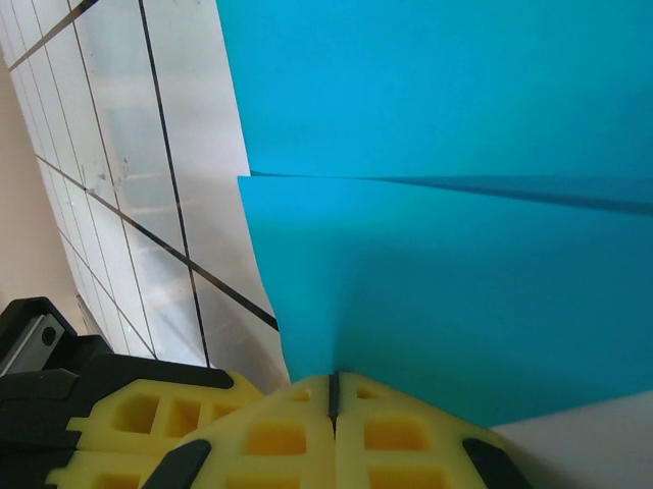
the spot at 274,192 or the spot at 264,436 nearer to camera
spot at 264,436

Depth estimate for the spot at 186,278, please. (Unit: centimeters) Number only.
16.8

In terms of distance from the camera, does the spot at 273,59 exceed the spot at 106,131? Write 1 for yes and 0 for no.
0

